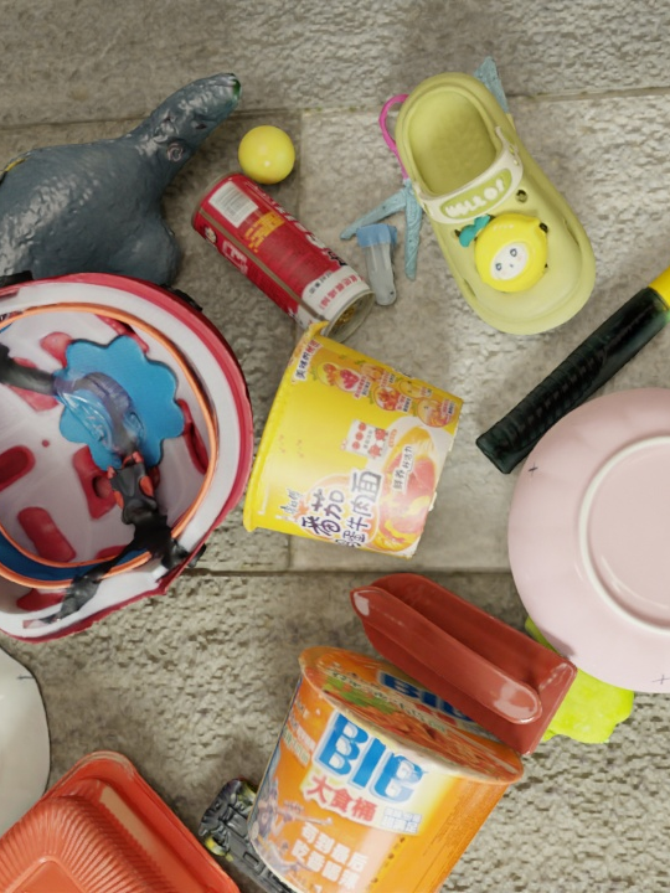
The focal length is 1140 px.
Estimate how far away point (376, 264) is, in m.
0.776
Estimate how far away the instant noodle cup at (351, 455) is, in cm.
72.4
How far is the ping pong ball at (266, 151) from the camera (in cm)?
80.7
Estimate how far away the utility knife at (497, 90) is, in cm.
77.6
